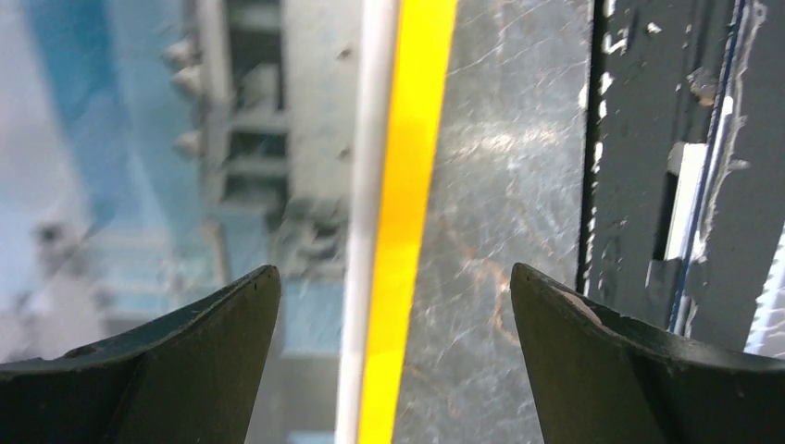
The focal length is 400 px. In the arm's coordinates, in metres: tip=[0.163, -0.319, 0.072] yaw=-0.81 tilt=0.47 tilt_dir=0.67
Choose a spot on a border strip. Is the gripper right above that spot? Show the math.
Border strip: pixel (404, 221)
Spot straight below the gripper: (389, 217)
Error right in the image ~ 0.008 m
Error up in the image ~ -0.003 m
Image right, in the arm's axes = (cos(yaw), sin(yaw)) = (cos(-0.81), sin(-0.81)) = (0.689, -0.724)
Image up, in the arm's axes = (-sin(yaw), cos(yaw)) = (0.724, 0.689)
Move = error right * image right + error up * image up = 0.008 * (0.689, -0.724) + (-0.003) * (0.724, 0.689) = (0.003, -0.008) m
Target = tip + move = (0.163, -0.319) + (0.003, -0.008) = (0.166, -0.327) m
Length of the move = sqrt(0.003**2 + (-0.008)**2) = 0.009 m
Lined up (within 0.02 m)? 0.009 < 0.02, so yes
